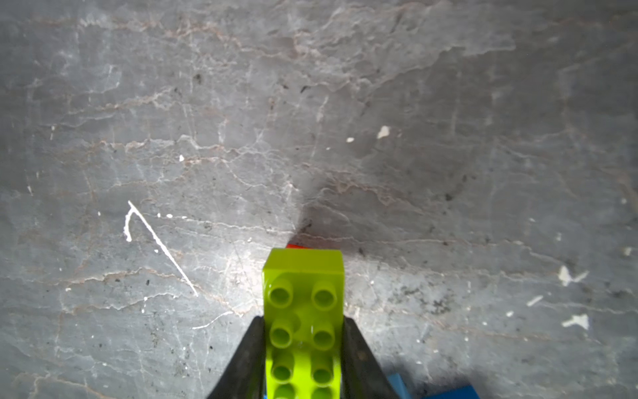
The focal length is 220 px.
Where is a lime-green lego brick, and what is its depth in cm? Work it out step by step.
Position in the image: (302, 273)
Edges: (265, 323), (342, 323)
Size in pixels = 342 - 265 = 77 px
Real size: about 3.0 cm
Depth = focal length * real size / size in pixels = 220 * 3.0 / 77 = 8.6 cm
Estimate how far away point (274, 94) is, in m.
0.114
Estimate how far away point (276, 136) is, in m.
0.118
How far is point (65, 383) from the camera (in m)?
0.175
